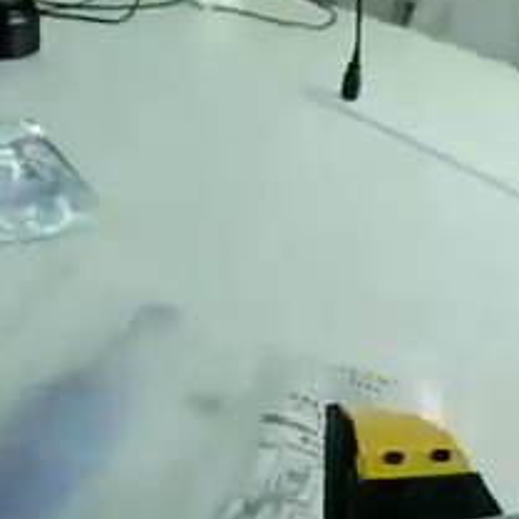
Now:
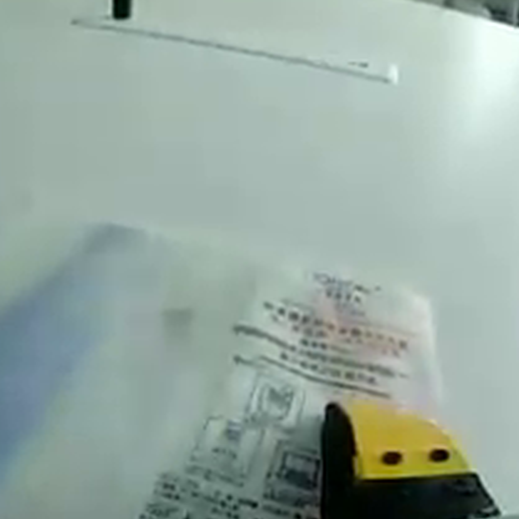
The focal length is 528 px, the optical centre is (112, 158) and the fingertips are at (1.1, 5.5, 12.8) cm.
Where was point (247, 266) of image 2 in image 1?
[283, 362]
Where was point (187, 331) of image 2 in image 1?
[214, 418]
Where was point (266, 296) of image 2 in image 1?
[294, 387]
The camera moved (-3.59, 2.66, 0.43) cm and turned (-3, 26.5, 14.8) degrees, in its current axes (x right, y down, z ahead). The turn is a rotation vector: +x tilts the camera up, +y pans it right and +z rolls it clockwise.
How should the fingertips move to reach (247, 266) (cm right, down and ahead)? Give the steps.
Match in image 1: (283, 362)
Lens distortion: too large to triangulate
Depth: about 17.4 cm
Right of the camera: about 4.6 cm
Down from the camera: about 3.7 cm
Offset = (right, down, depth) - fingertips = (4.6, 3.7, 17.4) - (1.1, 5.5, 12.8) = (3.5, -1.8, 4.6) cm
Between the fingers? no
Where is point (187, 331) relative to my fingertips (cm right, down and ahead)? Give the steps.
Match in image 1: (214, 418)
Lens distortion: too large to triangulate
Depth: about 14.8 cm
Right of the camera: about 2.2 cm
Down from the camera: about 5.1 cm
Offset = (right, down, depth) - fingertips = (2.2, 5.1, 14.8) - (1.1, 5.5, 12.8) = (1.1, -0.4, 2.0) cm
Between the fingers? no
